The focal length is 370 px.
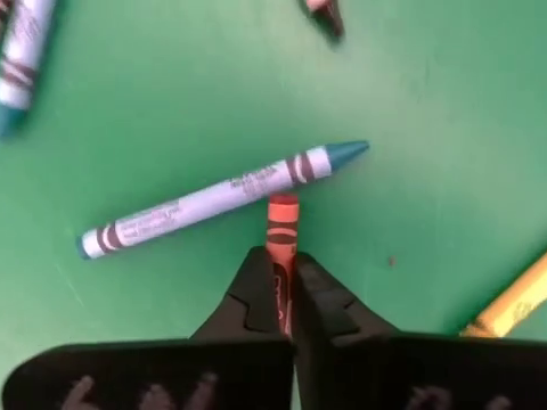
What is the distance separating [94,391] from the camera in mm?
37

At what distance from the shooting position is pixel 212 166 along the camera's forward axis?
0.114 metres

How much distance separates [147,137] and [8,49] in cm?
4.5

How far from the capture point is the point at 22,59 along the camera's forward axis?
0.101m

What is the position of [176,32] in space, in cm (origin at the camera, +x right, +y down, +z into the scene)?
(-2.9, -5.1, 10.8)

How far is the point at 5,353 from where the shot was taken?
0.402 ft

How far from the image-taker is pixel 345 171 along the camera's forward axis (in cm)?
11.7

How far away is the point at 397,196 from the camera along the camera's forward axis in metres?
0.119

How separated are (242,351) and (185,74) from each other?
9.3 cm

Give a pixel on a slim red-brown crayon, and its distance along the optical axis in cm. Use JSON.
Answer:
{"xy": [279, 232], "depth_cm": 10.6}

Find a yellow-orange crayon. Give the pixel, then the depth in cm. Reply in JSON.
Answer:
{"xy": [545, 273], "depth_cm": 11.4}

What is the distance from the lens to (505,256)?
12.1 centimetres

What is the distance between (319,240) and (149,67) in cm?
7.4

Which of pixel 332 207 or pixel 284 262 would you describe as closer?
pixel 284 262

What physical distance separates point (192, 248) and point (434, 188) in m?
0.079

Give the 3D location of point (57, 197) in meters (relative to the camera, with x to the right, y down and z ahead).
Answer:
(-0.070, -0.002, 0.115)

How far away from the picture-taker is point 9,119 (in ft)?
0.347

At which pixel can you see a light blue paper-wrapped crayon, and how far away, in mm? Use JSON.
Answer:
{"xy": [221, 198], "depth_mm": 109}
